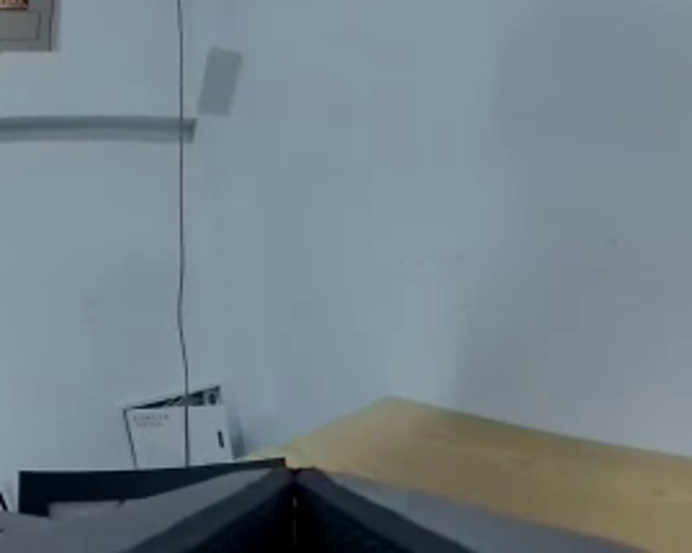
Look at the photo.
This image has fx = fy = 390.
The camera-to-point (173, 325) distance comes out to 39.0 inches.
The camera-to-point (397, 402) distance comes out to 26.1 inches.
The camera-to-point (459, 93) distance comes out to 20.6 inches.
